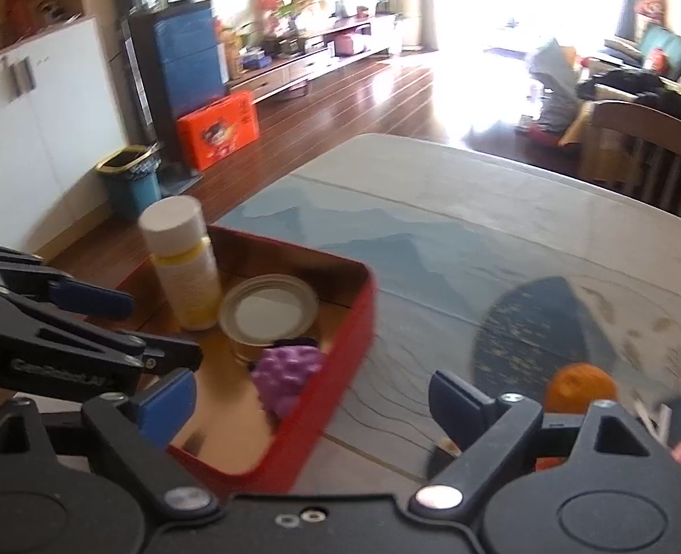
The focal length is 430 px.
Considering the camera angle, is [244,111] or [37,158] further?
[244,111]

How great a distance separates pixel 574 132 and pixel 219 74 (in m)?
1.909

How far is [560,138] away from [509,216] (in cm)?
203.5

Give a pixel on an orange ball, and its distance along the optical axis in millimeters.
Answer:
[581,390], 237 millimeters

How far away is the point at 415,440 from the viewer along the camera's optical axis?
271mm

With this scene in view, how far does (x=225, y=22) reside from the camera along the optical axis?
7.968 ft

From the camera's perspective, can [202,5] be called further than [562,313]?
Yes

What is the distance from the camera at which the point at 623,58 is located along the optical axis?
2.620 meters

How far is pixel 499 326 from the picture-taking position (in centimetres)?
34.4

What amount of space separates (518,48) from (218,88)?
2100 mm

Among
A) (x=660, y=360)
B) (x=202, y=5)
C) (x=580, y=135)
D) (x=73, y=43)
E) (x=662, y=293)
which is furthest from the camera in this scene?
(x=202, y=5)

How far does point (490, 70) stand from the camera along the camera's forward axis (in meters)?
2.874

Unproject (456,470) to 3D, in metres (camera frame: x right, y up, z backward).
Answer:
(0.020, -0.033, -0.066)

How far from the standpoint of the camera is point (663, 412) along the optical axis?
0.800 ft

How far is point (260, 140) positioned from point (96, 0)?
131.8 centimetres

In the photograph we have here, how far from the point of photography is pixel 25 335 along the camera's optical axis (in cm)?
11.0

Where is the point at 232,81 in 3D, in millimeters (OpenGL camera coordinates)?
(-643, 1190, -2359)

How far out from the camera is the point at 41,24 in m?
1.402
